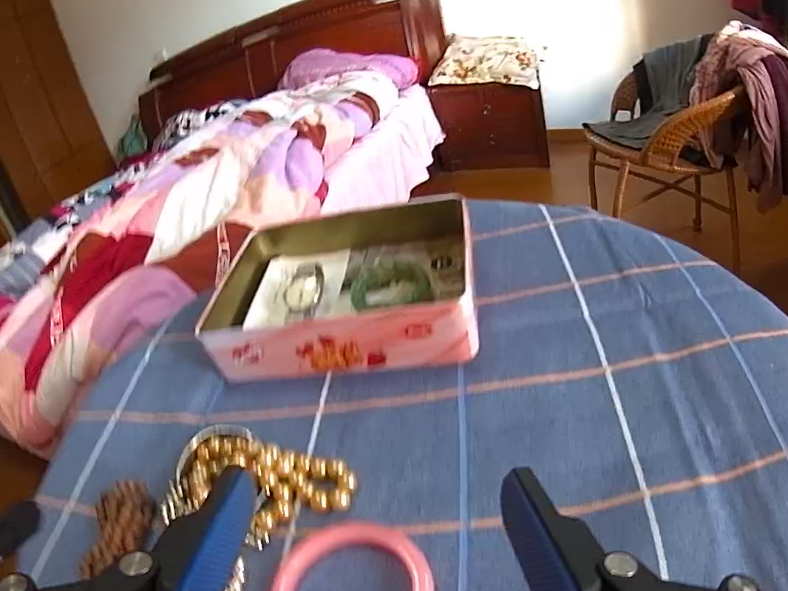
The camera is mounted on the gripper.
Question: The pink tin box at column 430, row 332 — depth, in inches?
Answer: 10.8 in

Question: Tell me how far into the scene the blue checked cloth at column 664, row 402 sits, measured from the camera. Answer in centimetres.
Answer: 21.5 cm

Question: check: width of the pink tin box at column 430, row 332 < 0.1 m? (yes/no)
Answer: no

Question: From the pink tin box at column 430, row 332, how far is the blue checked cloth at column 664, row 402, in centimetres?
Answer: 14.8 cm

